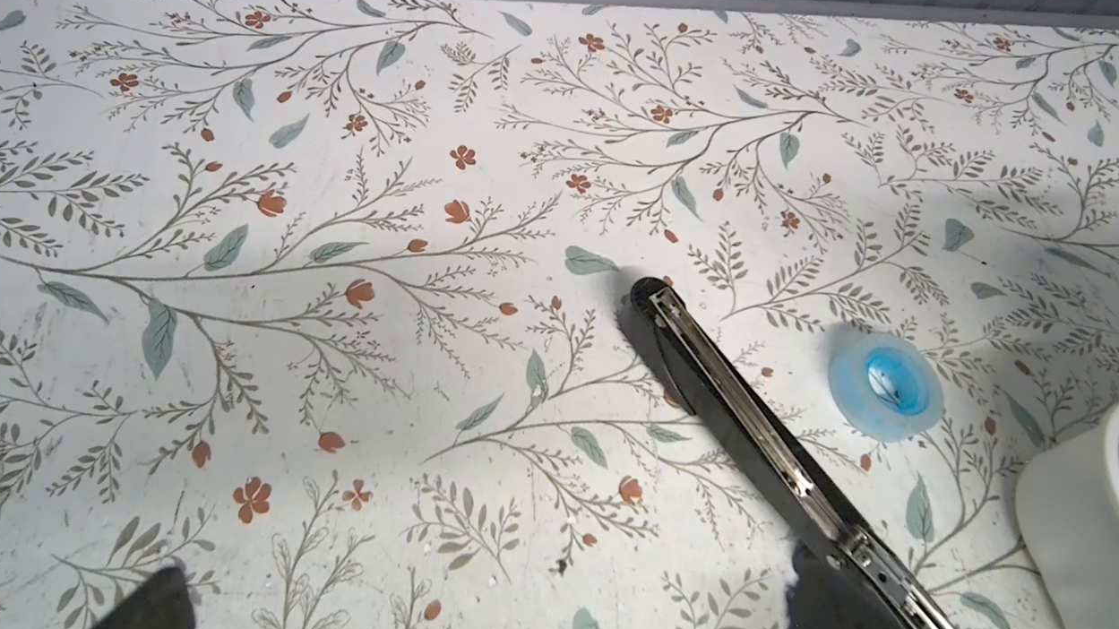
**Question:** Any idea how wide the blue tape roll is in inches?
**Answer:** 2.2 inches.

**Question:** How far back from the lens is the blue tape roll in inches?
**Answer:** 13.2 inches.

